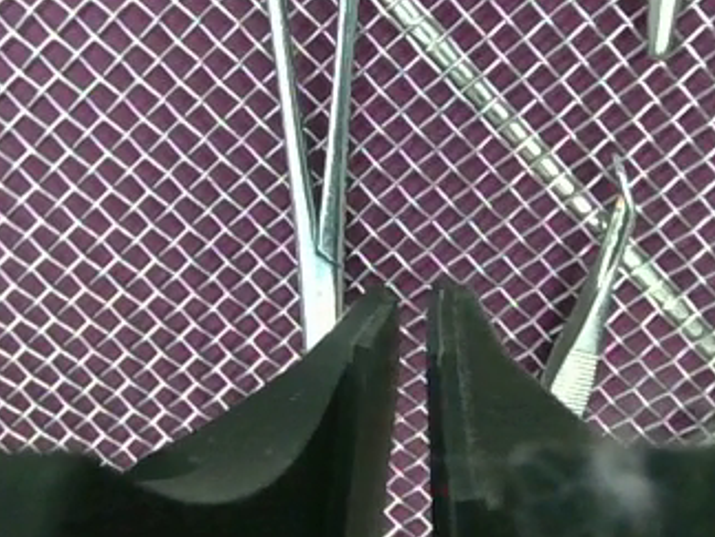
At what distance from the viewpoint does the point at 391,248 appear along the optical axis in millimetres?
168

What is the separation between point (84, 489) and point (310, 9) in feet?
0.398

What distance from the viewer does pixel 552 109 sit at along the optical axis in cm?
15.2

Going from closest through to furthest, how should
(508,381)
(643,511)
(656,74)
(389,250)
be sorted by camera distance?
1. (643,511)
2. (508,381)
3. (656,74)
4. (389,250)

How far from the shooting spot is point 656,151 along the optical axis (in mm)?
153

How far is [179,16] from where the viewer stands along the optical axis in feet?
0.501

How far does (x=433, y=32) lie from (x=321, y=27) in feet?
0.064

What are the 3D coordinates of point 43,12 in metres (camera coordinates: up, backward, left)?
(0.046, -0.157, 0.056)

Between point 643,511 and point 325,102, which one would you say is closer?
point 643,511

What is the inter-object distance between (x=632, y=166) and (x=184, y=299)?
9.2cm

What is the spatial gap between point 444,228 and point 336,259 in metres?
0.021

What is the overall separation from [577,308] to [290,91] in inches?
2.67

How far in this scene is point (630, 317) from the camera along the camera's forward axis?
0.554 ft

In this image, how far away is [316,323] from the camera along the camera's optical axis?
6.74 inches

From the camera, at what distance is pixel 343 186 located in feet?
0.532

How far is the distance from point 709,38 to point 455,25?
1.75 inches

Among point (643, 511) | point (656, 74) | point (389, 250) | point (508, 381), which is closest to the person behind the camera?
point (643, 511)

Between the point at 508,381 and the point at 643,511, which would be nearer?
the point at 643,511

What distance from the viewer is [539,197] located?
0.159 metres

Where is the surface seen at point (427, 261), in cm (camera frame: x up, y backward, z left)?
(0.1, -16.9, -1.4)

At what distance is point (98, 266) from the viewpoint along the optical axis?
0.586ft

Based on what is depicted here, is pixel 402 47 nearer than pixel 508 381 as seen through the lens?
No

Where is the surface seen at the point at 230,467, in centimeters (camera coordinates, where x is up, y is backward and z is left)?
(-1.6, -7.5, 1.0)
